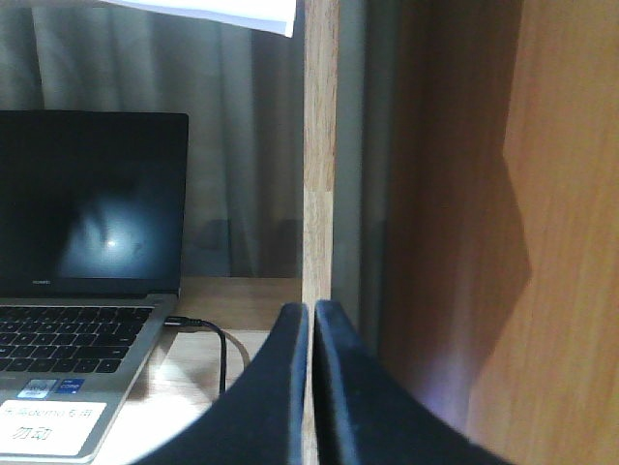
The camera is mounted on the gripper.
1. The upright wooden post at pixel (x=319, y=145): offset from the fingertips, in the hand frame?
0.7 cm to the right; 1.1 cm up; 16.7 cm forward
